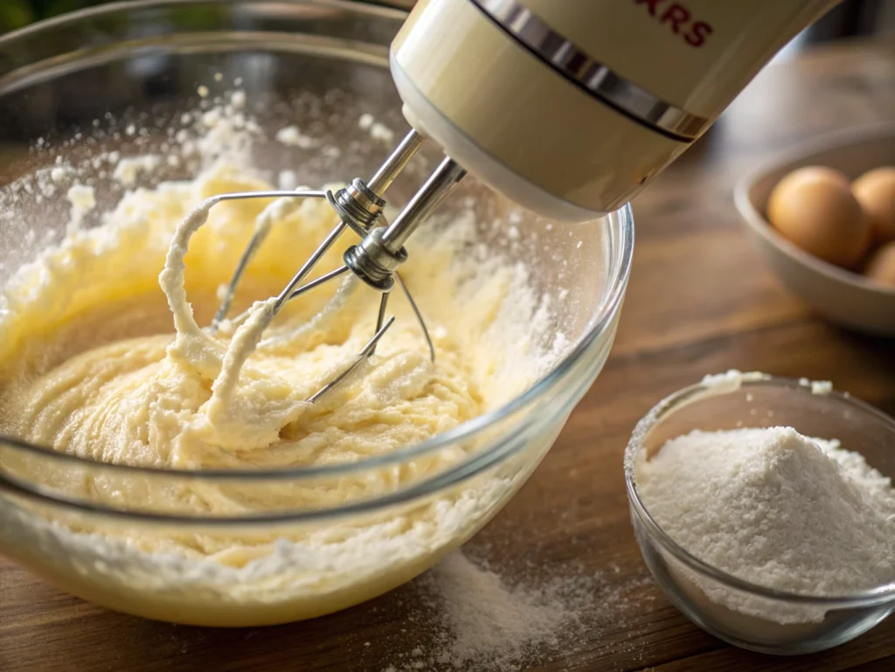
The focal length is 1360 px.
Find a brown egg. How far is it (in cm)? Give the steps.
Location: (820, 215)
Edge pixels: (780, 180), (863, 254)
Apparent size = √((863 - 780)² + (254 - 180)²) = 111 px
True size ≈ 5.6 cm
Distance = focal length × true size / apparent size = 1360 × 5.6 / 111 = 68.6 cm
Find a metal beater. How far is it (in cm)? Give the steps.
Location: (366, 252)
Edge pixels: (213, 332), (457, 165)
Apparent size = √((457 - 213)² + (332 - 165)²) = 296 px
True size ≈ 10.9 cm
Distance = focal length × true size / apparent size = 1360 × 10.9 / 296 = 50.1 cm
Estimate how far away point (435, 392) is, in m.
0.559
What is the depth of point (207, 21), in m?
0.611
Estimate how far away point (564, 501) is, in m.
0.570
